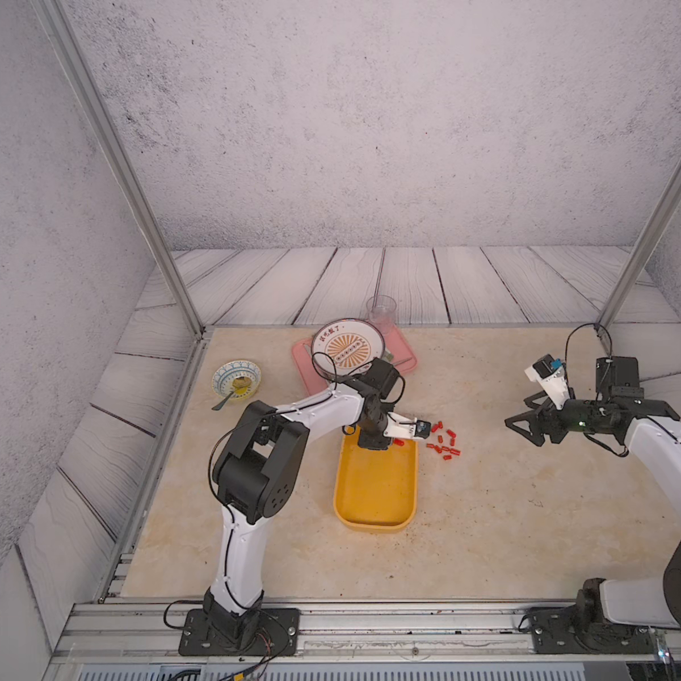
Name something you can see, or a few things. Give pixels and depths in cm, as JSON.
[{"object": "clear plastic cup", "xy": [381, 309], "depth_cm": 122.3}]
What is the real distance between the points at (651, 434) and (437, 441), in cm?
49.1
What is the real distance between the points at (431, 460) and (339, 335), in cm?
43.3
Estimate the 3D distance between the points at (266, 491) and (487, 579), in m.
0.51
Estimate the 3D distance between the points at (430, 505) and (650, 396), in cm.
63.0
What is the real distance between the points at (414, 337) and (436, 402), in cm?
22.9
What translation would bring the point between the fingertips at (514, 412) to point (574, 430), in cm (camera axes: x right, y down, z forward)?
7.2, 1.8, -10.0
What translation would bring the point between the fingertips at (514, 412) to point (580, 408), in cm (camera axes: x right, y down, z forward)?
7.7, -2.2, -11.1
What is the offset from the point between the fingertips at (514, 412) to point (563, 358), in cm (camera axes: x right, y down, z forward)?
5.0, -10.7, -10.4
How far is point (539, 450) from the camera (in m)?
0.98
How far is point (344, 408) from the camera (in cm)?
67.9
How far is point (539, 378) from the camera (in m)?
0.76
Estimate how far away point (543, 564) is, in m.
0.82
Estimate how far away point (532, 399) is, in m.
0.85
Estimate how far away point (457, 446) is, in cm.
99.1
